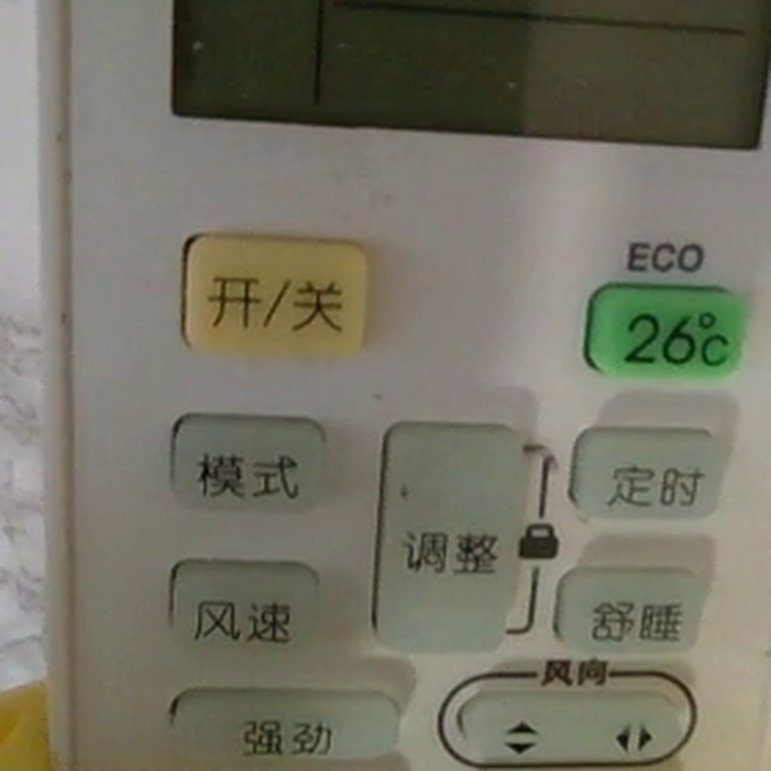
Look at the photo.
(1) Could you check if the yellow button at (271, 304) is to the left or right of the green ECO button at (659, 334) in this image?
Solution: Left.
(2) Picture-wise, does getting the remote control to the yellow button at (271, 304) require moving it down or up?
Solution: Up.
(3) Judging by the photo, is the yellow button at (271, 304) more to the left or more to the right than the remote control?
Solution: Left.
